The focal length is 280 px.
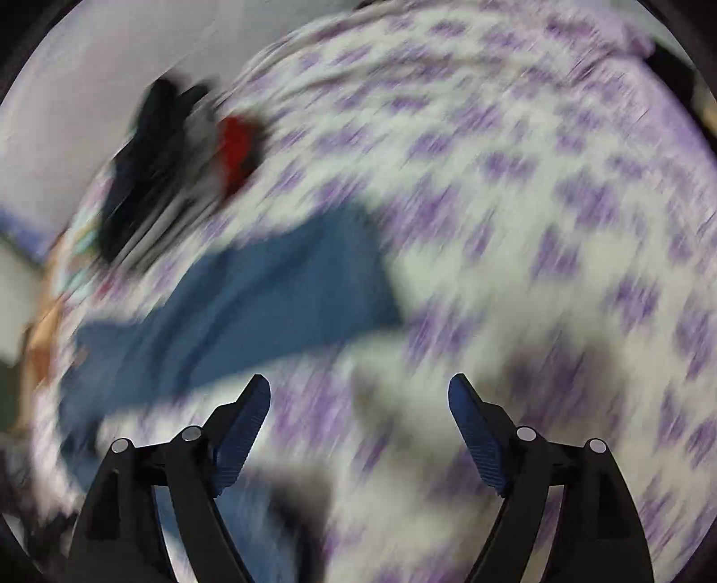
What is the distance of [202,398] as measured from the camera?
19.5 cm

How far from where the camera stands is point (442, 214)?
18.7 cm

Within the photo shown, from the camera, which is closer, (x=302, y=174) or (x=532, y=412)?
(x=532, y=412)

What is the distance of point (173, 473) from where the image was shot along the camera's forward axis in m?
0.05

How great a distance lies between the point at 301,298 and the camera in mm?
198

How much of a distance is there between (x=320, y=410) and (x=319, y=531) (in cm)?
8.4

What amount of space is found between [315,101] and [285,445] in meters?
0.41

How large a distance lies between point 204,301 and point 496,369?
24.3 centimetres

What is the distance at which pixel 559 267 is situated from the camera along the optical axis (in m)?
0.15

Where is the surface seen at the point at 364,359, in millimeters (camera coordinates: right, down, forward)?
(1, 30, 168)

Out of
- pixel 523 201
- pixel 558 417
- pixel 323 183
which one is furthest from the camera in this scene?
pixel 323 183

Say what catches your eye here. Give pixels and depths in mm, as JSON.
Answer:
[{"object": "jeans", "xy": [251, 305], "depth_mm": 211}]

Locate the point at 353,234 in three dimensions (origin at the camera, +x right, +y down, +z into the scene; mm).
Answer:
(-7, -58, 204)

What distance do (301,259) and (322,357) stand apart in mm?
82

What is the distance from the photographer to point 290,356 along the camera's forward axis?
0.18m

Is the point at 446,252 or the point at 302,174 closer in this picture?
the point at 446,252

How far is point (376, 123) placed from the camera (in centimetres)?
24.9

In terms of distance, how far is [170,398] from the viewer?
208 millimetres
